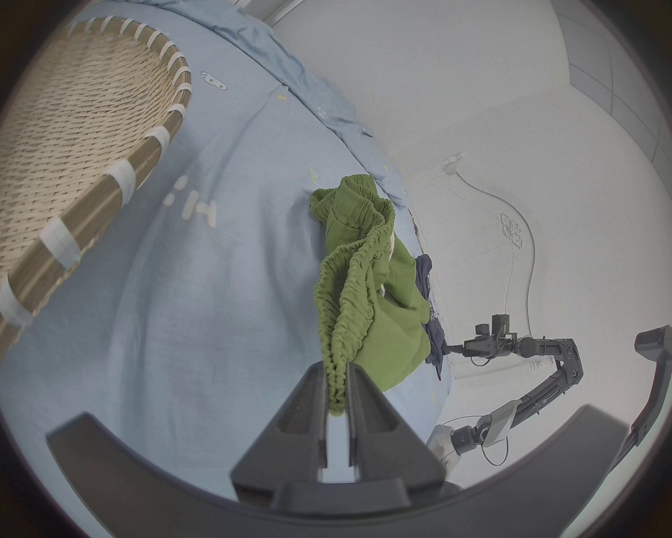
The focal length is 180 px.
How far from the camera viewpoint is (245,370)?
114 mm

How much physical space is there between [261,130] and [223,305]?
253 millimetres

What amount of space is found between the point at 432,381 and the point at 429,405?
0.091 meters

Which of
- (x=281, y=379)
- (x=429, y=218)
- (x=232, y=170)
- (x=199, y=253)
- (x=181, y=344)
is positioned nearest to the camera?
(x=181, y=344)

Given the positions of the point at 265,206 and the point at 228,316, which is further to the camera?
the point at 265,206

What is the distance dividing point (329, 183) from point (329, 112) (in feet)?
1.107

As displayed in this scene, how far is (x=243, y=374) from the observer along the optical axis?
11.2 centimetres

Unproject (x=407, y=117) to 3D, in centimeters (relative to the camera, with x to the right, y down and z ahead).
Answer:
(63.6, -133.8, 124.9)

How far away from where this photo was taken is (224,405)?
92 millimetres

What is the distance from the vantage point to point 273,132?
0.239 metres

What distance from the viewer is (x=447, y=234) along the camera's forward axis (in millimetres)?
997

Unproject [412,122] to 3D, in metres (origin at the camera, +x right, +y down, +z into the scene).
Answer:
(0.689, -1.326, 1.280)

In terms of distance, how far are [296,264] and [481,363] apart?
3.361ft

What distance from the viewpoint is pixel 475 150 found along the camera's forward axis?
1009 mm

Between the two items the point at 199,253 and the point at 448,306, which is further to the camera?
the point at 448,306

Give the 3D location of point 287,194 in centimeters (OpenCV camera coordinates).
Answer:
(-6.3, -9.6, 22.0)

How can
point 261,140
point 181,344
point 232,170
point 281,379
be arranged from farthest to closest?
point 261,140, point 232,170, point 281,379, point 181,344

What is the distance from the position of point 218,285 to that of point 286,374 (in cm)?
9.3

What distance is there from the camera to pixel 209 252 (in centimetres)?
12.0

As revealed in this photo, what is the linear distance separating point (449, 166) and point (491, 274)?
84.9 cm

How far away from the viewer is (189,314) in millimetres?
97

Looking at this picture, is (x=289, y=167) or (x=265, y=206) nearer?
(x=265, y=206)

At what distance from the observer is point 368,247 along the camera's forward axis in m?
0.120
